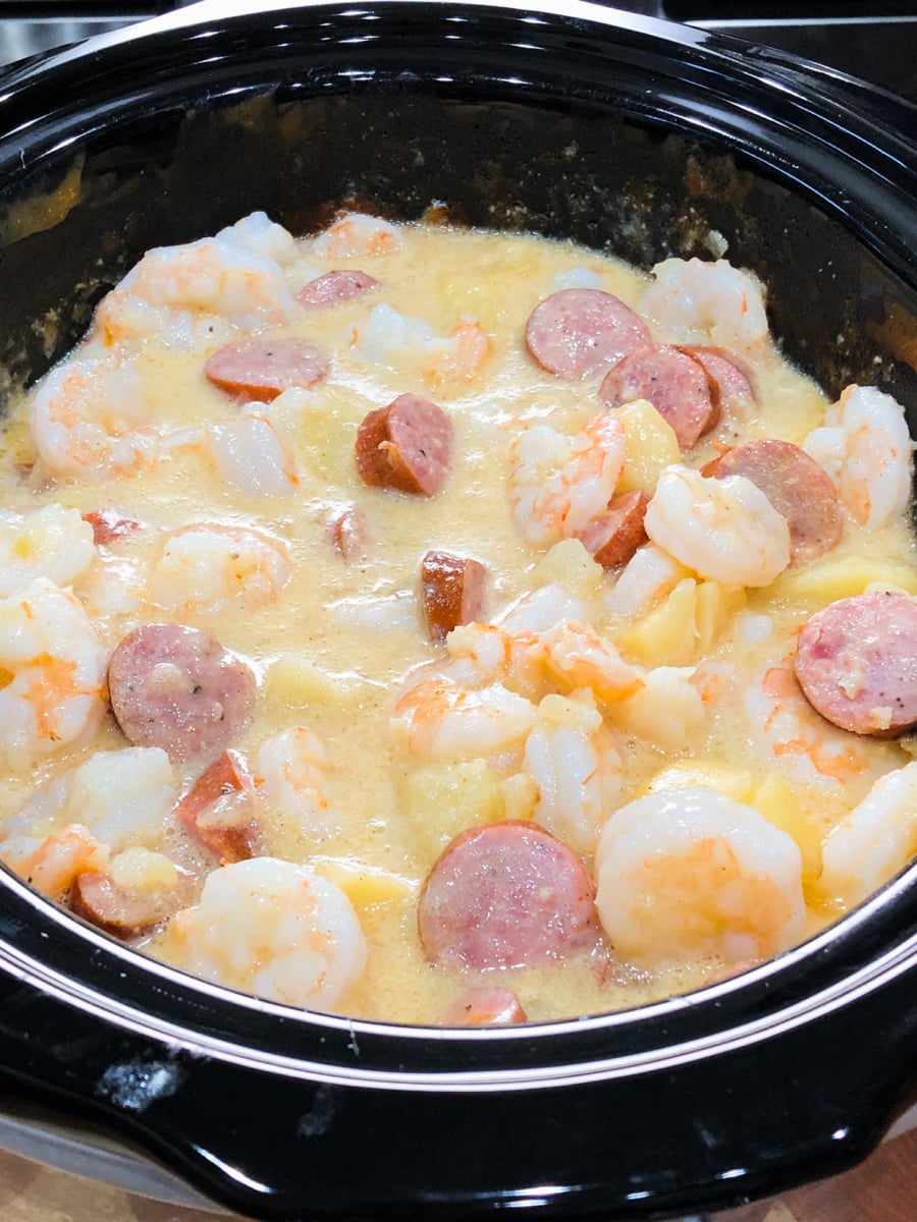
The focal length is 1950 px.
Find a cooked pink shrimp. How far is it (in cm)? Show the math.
Position in the image: (271, 935)
Edge pixels: (176, 915), (365, 952)
Span in pixels = √((365 - 176)² + (952 - 915)²) = 193 px
True span ≈ 3.7 cm
Depth = focal length · true span / span in pixels = 1950 · 3.7 / 193 = 37.4 cm
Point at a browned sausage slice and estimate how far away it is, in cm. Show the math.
Position in the image: (506, 899)
Edge pixels: (418, 910), (594, 888)
Span in pixels = √((594 - 418)² + (910 - 888)²) = 177 px
True span ≈ 3.6 cm
Depth = focal length · true span / span in pixels = 1950 · 3.6 / 177 = 39.7 cm
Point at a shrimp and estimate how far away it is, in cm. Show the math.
Position in the image: (698, 880)
Edge pixels: (595, 863), (801, 897)
Span in pixels = √((801 - 595)² + (897 - 863)²) = 209 px
True span ≈ 4.0 cm
Depth = focal length · true span / span in pixels = 1950 · 4.0 / 209 = 37.3 cm
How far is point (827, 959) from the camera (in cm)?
32.9
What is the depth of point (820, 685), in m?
0.441
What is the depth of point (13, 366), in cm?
54.8
